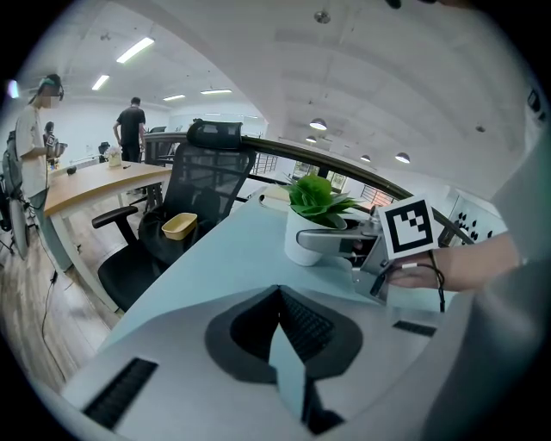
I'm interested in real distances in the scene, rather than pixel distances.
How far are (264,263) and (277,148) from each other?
69.0cm

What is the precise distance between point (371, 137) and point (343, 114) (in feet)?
5.79

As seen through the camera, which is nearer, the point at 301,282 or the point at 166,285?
the point at 166,285

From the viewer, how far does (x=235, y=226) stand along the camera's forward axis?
0.31 m

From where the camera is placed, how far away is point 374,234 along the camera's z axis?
0.14 m

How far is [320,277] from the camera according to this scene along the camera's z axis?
8.80 inches

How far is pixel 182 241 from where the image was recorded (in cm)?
48.2

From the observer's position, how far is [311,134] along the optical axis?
5523 millimetres

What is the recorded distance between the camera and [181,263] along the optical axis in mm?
176

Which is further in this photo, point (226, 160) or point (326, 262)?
point (226, 160)

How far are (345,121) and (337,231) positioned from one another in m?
6.32

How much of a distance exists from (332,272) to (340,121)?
6.39m

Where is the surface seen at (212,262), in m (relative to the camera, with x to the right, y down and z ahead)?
(-0.107, 0.068, 0.199)

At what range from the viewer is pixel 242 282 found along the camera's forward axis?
7.18 inches

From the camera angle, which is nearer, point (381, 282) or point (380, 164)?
point (381, 282)

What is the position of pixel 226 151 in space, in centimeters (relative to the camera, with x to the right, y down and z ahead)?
(-27.0, -38.6, 63.1)

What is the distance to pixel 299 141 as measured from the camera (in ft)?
19.61
